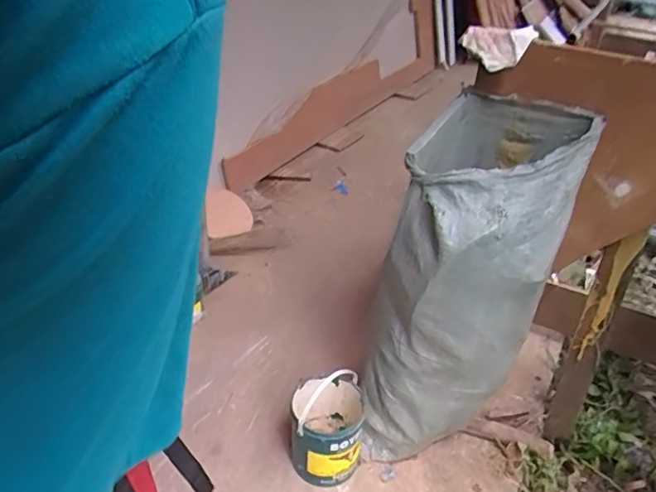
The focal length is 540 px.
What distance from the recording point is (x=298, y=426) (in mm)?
1203

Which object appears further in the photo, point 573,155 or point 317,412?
point 317,412

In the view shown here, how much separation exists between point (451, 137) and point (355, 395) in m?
0.65

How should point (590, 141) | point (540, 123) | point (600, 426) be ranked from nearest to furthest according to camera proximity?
point (590, 141) → point (540, 123) → point (600, 426)

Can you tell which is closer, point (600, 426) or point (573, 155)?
point (573, 155)

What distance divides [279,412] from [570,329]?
2.995 feet

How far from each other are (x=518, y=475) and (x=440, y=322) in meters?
0.52

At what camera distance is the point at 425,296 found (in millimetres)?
1115

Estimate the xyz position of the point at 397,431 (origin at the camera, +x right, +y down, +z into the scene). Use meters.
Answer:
(0.167, 0.448, 1.310)

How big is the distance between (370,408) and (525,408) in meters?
0.47

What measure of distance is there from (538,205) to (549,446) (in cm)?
73.2

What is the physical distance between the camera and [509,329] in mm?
1134

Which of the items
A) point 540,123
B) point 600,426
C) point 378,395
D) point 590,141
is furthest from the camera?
point 600,426

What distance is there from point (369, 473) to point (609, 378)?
0.77 m

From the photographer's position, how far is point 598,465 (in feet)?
4.77

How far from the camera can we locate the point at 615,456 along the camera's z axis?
1.45m

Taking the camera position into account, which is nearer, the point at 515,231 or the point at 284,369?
the point at 515,231

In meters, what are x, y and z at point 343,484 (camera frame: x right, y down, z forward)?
(0.037, 0.570, 1.298)

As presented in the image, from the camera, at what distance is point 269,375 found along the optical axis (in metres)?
1.57

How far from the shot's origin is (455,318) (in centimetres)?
114.1

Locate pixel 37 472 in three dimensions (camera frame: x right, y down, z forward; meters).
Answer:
(-0.111, 0.086, 0.207)

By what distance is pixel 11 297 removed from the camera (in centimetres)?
21.1

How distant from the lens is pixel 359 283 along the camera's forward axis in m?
2.02
